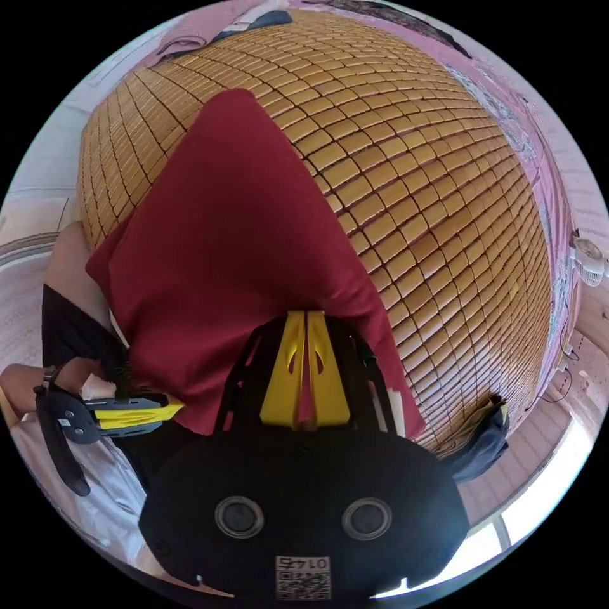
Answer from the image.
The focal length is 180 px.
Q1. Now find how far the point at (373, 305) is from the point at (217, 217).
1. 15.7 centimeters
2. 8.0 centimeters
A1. 1

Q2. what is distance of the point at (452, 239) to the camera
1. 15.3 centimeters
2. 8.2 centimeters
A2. 1

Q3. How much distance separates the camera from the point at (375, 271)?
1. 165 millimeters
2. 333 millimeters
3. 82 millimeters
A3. 1

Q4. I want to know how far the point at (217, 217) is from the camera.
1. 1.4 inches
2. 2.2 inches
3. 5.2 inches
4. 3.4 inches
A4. 3

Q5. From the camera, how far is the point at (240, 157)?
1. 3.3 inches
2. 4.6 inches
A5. 2

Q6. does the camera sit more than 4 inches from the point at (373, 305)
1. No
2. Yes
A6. 2

